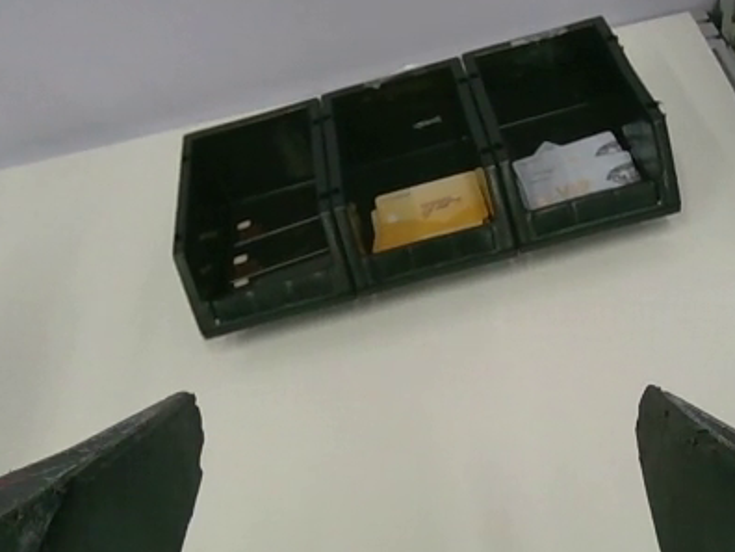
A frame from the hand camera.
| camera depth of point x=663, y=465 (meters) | 0.128 |
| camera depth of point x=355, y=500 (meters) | 0.460 |
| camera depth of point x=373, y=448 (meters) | 0.481 |
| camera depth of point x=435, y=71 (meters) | 0.598 |
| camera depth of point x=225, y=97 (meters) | 0.788 |
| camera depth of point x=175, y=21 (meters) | 0.725 |
